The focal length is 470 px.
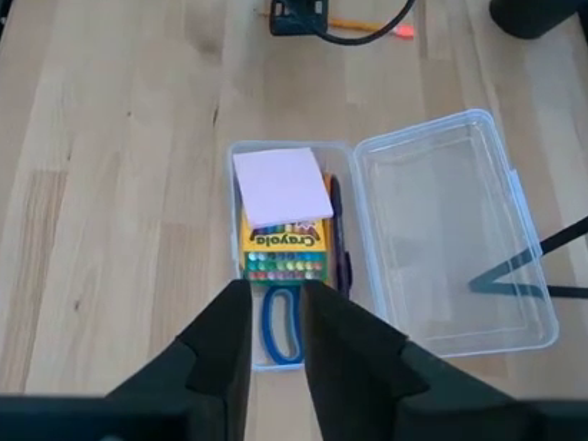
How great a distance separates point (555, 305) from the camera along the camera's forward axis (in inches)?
19.97

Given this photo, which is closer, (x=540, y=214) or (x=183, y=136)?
(x=183, y=136)

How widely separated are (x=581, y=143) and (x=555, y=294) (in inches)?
8.11

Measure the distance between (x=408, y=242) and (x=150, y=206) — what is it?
10.27 inches

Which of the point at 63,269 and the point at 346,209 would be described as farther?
the point at 346,209

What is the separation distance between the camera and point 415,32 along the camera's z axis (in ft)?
1.986

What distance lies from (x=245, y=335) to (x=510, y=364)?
45.8 centimetres

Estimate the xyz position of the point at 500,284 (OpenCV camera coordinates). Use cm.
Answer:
(20.6, 6.5, 49.9)

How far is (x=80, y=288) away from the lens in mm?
386

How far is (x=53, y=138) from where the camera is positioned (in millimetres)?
430

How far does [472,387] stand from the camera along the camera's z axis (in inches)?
2.53

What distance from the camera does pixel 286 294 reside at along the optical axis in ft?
1.406

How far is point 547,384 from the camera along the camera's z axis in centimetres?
47.2

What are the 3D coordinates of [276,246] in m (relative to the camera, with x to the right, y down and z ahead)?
(-0.016, 0.023, 0.405)

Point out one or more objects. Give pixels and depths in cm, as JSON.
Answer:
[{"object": "blue-handled scissors", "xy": [279, 324], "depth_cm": 42.2}, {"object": "dark pen", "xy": [336, 226], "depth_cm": 47.0}, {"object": "crayon box", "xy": [283, 248], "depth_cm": 40.5}]

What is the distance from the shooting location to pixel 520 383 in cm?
46.5

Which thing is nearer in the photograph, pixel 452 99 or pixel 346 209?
pixel 346 209

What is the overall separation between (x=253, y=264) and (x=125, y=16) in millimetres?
329
